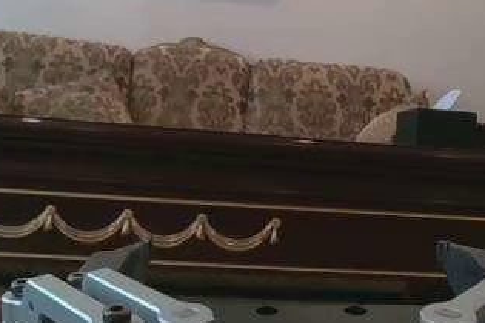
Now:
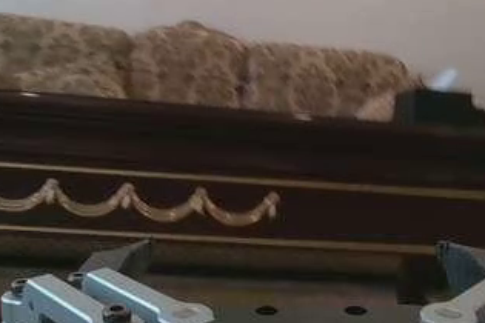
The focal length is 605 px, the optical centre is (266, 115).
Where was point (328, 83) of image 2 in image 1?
[331, 99]
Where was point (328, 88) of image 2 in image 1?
[331, 104]
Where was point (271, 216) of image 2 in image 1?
[273, 241]
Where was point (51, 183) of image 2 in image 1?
[49, 209]
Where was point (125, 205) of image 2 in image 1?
[124, 231]
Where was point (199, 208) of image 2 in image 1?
[199, 233]
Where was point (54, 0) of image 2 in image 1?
[58, 17]
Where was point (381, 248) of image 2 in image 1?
[384, 274]
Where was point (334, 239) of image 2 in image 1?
[337, 264]
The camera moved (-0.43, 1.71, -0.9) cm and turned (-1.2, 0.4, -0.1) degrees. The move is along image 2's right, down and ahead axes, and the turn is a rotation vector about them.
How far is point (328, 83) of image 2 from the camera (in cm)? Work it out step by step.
In image 1: (331, 99)
Lens distortion: small
Corrected for the turn = (331, 99) rotated by (1.2, -0.4, 0.1) degrees = (327, 86)
Disparity in y = 86 - 83 = 3 px, too small to triangulate
Depth by eye ≈ 271.3 cm
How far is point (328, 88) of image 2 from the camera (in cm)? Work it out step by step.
In image 1: (331, 104)
Lens distortion: small
Corrected for the turn = (331, 104) rotated by (1.2, -0.4, 0.1) degrees = (327, 91)
Disparity in y = 91 - 88 = 3 px, too small to triangulate
Depth by eye ≈ 270.8 cm
